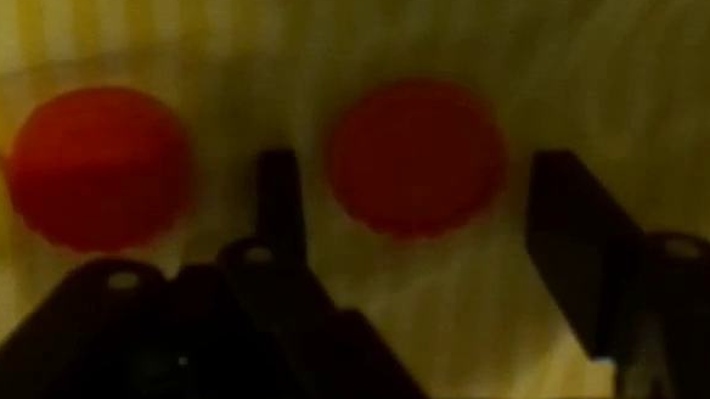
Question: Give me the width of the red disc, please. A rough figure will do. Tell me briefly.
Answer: 3 centimetres, roughly.

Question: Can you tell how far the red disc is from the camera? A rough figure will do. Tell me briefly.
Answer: 15 centimetres or so.

